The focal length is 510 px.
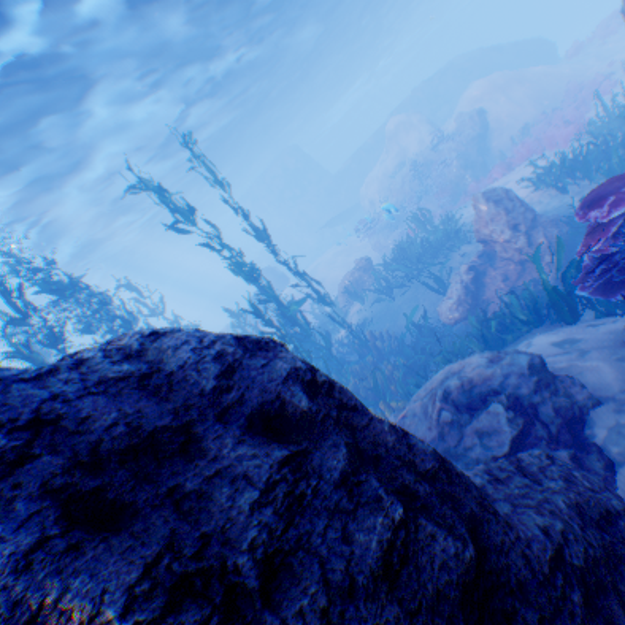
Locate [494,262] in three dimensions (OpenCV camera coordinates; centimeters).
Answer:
(474, -131, 1254)

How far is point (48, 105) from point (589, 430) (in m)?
18.3

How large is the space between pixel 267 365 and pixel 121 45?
18.1 metres

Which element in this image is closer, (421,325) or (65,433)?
(65,433)

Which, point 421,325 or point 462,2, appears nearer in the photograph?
point 421,325

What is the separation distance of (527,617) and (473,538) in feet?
1.02

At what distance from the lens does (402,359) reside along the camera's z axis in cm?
1239

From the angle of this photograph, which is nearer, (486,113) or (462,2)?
(486,113)

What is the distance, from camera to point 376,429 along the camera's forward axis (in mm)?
2435

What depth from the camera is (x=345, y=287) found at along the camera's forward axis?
726 inches

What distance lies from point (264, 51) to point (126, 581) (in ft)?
94.7

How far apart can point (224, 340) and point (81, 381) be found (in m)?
0.64

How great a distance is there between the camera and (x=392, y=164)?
32686mm

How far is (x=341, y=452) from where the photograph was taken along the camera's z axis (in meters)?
2.07

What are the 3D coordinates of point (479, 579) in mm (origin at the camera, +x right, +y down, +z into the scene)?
(616, 956, 1865)

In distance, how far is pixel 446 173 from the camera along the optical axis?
77.4 feet

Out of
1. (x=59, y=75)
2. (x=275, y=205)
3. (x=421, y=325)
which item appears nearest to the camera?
(x=421, y=325)

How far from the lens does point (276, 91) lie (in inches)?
1359

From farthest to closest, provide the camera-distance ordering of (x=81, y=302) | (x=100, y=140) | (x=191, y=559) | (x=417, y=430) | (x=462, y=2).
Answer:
(x=462, y=2) → (x=100, y=140) → (x=81, y=302) → (x=417, y=430) → (x=191, y=559)

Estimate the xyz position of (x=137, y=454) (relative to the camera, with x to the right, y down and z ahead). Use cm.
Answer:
(-59, 48, 191)

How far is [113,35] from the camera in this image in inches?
633

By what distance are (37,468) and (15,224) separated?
984 inches

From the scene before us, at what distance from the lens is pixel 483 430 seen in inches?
199
